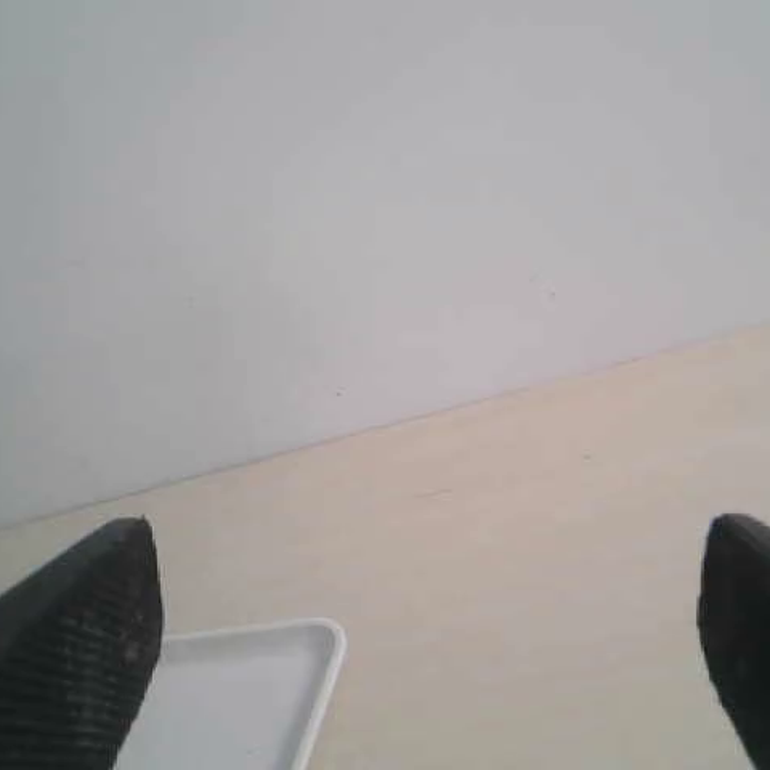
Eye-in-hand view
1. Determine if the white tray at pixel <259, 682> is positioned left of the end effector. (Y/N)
Y
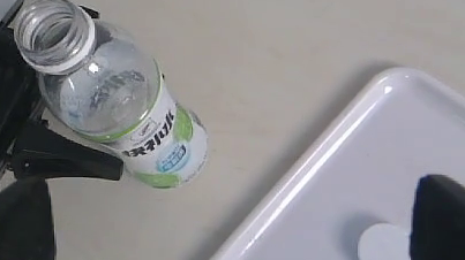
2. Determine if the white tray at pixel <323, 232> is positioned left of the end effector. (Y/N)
N
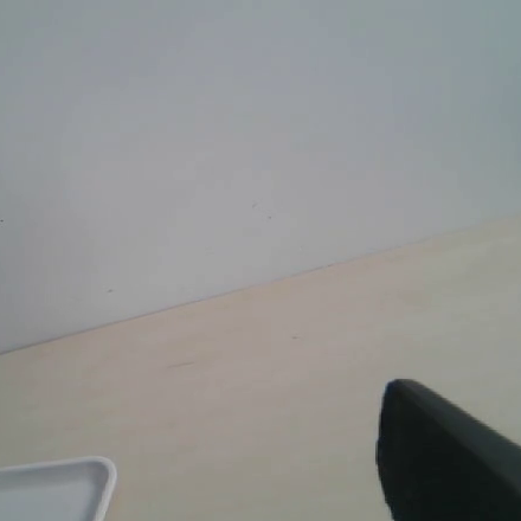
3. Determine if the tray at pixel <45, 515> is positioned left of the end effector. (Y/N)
Y
